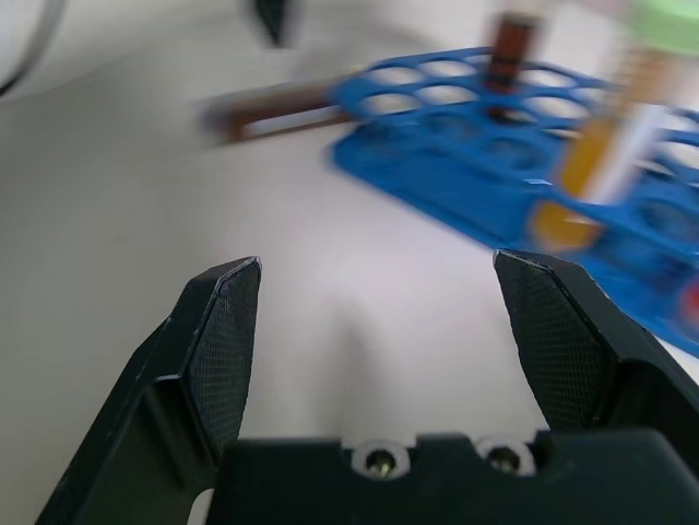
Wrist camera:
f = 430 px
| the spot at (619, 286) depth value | 201 mm |
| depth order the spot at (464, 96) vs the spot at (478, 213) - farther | the spot at (464, 96) |
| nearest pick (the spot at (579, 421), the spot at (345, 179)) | the spot at (579, 421) |
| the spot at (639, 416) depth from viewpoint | 61 mm |
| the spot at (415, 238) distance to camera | 218 mm |
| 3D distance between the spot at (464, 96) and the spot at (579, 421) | 222 mm |
